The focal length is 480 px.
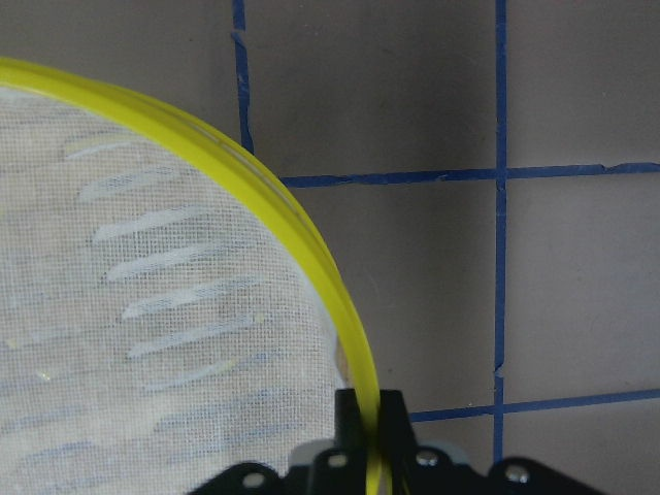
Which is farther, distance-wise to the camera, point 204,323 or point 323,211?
point 323,211

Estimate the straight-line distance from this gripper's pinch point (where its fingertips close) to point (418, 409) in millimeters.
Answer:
345

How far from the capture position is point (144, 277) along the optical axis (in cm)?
16.4

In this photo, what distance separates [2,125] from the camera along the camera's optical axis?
0.466 ft

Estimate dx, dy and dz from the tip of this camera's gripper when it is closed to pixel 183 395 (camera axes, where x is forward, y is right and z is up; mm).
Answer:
(7, -64, 6)

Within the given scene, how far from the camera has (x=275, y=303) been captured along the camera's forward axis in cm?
15.2

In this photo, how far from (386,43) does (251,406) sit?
0.367m

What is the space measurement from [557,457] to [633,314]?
170 millimetres

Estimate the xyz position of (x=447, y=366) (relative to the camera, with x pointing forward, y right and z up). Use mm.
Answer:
(477, 114, -118)

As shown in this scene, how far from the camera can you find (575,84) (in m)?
0.453

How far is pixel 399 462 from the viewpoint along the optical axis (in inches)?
4.64

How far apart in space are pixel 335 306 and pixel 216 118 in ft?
1.140

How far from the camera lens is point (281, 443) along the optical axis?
154mm

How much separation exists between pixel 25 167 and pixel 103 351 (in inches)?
2.61

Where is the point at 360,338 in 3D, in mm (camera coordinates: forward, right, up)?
(121, 7, -23)

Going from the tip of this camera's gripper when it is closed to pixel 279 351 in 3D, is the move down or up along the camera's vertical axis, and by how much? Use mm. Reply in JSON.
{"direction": "up", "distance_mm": 24}

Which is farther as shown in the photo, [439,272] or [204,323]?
[439,272]

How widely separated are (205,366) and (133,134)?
0.261 feet

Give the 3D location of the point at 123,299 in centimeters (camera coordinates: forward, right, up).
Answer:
(16.5, -7.2, -1.8)

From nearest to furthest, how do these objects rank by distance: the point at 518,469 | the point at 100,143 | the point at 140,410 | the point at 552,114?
the point at 518,469, the point at 100,143, the point at 140,410, the point at 552,114

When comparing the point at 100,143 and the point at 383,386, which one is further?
the point at 383,386

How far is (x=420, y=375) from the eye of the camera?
1.559ft

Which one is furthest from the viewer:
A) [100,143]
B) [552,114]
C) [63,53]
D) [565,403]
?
[565,403]

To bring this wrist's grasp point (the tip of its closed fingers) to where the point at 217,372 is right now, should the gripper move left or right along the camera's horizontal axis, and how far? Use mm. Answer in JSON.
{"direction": "left", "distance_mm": 51}

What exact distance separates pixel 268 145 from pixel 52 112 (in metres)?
0.295

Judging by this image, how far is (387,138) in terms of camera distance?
1.447ft

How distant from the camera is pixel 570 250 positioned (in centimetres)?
47.4
